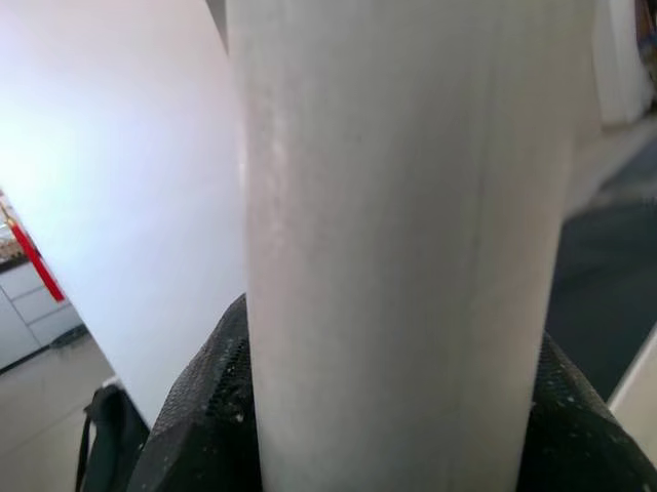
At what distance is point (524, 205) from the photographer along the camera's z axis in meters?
0.05

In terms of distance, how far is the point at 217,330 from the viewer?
0.07m

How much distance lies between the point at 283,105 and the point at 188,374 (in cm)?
4.3

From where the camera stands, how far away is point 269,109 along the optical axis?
52 mm

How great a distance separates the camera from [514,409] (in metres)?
0.06

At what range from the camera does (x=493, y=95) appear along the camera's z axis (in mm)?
45

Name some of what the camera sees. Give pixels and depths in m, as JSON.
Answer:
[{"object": "leg", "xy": [389, 247], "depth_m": 0.050}]

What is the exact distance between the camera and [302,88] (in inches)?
1.89

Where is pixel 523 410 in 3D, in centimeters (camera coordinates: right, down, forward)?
(2.7, 2.4, 5.8)

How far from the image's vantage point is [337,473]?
54mm

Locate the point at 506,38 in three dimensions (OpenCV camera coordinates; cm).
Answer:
(1.9, -2.2, 4.4)

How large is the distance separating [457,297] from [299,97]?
0.103ft

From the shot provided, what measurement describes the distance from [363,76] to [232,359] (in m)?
0.04

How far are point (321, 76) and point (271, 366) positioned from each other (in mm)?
37

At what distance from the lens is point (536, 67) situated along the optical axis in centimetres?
4.7
